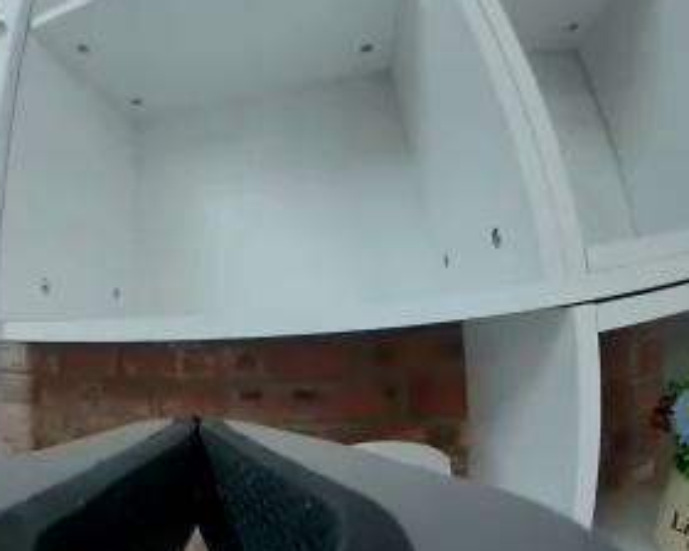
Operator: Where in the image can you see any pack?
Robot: no pack visible
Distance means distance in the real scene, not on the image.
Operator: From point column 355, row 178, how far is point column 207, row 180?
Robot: 20.0 centimeters
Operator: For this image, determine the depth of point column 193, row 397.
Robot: 51.3 centimeters
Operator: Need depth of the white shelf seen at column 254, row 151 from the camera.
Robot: 48.2 centimeters
